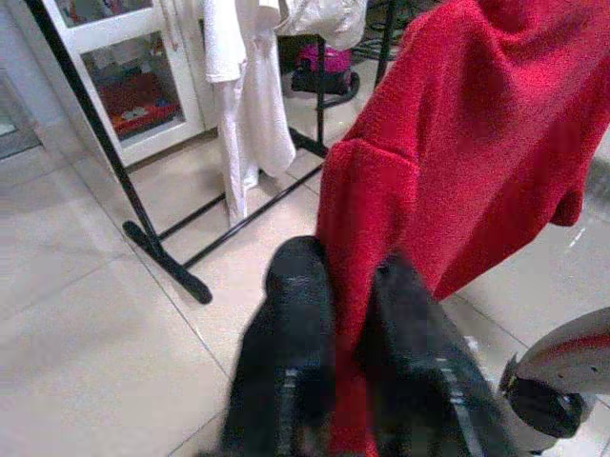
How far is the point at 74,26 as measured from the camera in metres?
0.959

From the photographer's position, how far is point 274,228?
3.593 ft

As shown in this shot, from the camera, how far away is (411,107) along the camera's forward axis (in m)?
0.070

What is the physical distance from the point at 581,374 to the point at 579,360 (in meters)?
0.017

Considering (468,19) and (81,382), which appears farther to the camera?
(81,382)

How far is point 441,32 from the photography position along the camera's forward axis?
0.239 feet

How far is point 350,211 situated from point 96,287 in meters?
1.061

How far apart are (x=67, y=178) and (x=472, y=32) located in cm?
140.9

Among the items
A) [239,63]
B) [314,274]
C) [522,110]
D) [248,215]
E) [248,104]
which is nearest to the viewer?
[314,274]

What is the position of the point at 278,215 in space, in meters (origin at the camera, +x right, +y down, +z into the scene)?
(-0.092, -0.038, 1.130)

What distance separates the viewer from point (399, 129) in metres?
0.069

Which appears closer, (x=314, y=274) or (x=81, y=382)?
(x=314, y=274)

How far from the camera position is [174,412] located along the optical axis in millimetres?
788

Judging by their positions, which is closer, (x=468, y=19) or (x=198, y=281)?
(x=468, y=19)

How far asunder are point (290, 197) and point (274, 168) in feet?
0.457

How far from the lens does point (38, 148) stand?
1327 millimetres

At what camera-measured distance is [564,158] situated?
0.159m

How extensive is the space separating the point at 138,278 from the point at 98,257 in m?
0.141

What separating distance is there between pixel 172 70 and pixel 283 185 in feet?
1.554

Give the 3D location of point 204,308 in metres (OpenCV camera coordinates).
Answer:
(-0.256, 0.194, 0.929)

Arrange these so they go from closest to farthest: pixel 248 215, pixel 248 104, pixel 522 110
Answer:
pixel 522 110
pixel 248 104
pixel 248 215

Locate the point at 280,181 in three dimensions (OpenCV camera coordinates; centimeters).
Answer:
(-9.4, -15.1, 123.2)

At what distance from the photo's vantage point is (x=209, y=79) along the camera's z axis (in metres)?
0.738
